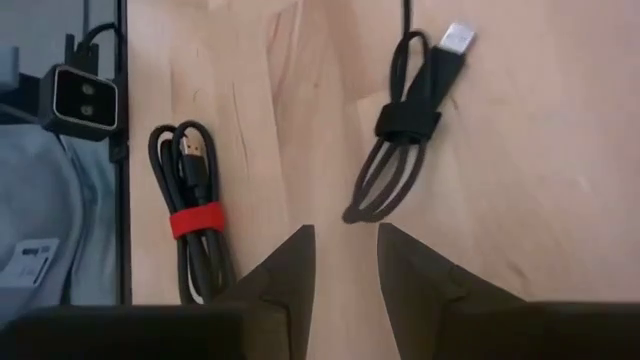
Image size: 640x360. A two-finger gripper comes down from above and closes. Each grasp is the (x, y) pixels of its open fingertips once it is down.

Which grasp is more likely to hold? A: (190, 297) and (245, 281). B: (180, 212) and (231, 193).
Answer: B

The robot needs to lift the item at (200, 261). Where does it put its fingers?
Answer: [[166, 212], [242, 174]]

